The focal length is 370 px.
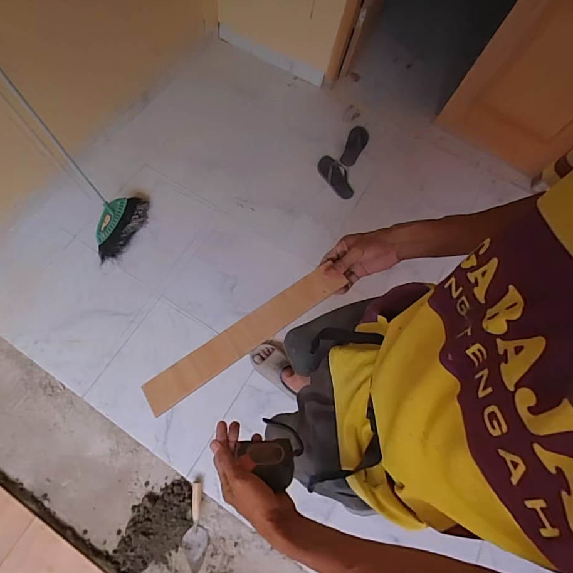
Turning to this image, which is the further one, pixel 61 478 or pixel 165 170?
pixel 165 170

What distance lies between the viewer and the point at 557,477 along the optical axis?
232 millimetres

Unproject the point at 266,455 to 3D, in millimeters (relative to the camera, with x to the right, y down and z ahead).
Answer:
(-34, 248, 570)

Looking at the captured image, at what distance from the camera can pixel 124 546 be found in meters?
1.31

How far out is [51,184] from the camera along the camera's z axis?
1421mm

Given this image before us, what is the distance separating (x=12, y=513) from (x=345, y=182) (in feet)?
6.35

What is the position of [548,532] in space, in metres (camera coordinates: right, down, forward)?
(0.146, 0.137, 0.236)

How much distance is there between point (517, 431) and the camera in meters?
0.26

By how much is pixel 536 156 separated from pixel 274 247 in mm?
1384

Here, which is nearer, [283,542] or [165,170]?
[283,542]

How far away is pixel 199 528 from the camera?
1.37 meters

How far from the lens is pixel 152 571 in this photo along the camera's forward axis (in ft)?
4.31

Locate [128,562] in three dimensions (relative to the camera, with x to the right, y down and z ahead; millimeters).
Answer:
(-559, 948, 1303)

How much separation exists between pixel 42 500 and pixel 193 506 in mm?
541

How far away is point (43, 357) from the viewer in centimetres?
142.0

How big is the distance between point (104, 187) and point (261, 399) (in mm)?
1196

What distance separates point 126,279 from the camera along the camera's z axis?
155.8cm

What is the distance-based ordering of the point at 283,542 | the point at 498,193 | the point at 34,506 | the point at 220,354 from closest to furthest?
1. the point at 283,542
2. the point at 220,354
3. the point at 34,506
4. the point at 498,193

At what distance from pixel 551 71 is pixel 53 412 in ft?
7.93

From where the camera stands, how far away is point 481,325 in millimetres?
321

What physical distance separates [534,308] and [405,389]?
0.17 meters

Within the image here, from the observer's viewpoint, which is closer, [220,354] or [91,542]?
[220,354]

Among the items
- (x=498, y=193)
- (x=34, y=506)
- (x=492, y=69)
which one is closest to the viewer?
(x=34, y=506)
